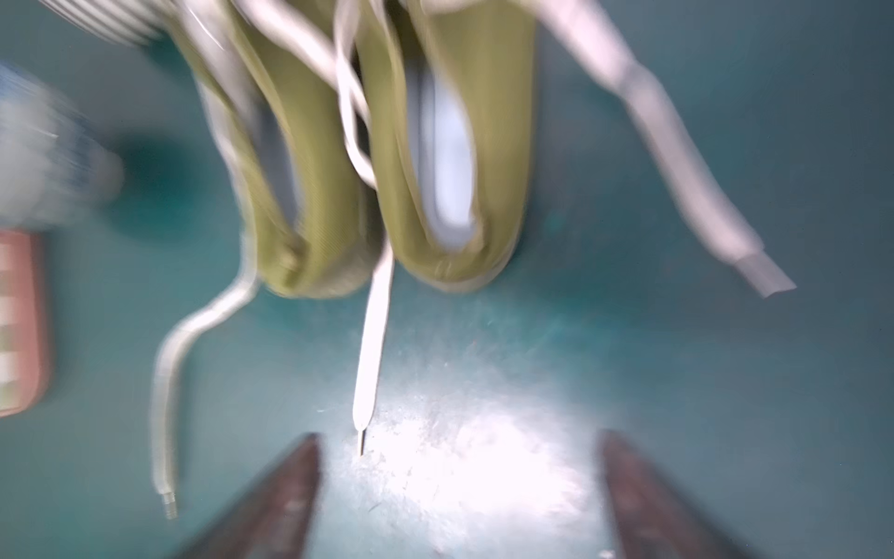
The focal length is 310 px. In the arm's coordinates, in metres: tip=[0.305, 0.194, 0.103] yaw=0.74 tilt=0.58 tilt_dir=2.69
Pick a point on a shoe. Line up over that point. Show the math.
Shoe: at (312, 235)
Spot straight below the gripper: (492, 375)
Offset right in the picture ≈ -0.090 m
Offset up in the picture ≈ 0.074 m
Picture right, in the arm's axes = (cos(yaw), sin(yaw)) = (cos(0.74), sin(0.74)) = (0.738, 0.674)
Picture up, in the arm's axes = (-sin(yaw), cos(yaw)) = (-0.674, 0.738)
Move = offset right * picture right + offset up * picture up = -0.090 * (0.738, 0.674) + 0.074 * (-0.674, 0.738) = (-0.116, -0.006) m
New position = tip + move = (0.305, 0.194) + (-0.116, -0.006) = (0.189, 0.188) m
Length of the move = sqrt((-0.116)^2 + (-0.006)^2) = 0.116 m
Already lined up (within 0.02 m)? 0.116 >= 0.02, so no
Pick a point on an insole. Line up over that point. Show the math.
Insole: at (442, 148)
Spot straight below the gripper: (492, 375)
Offset right in the picture ≈ -0.025 m
Offset up in the picture ≈ 0.124 m
Picture right, in the arm's axes = (cos(yaw), sin(yaw)) = (cos(0.74), sin(0.74)) = (0.738, 0.674)
Picture up, in the arm's axes = (-sin(yaw), cos(yaw)) = (-0.674, 0.738)
Move = offset right * picture right + offset up * picture up = -0.025 * (0.738, 0.674) + 0.124 * (-0.674, 0.738) = (-0.102, 0.075) m
New position = tip + move = (0.305, 0.194) + (-0.102, 0.075) = (0.203, 0.269) m
Length of the move = sqrt((-0.102)^2 + 0.075^2) = 0.127 m
Already lined up (within 0.02 m)? 0.127 >= 0.02, so no
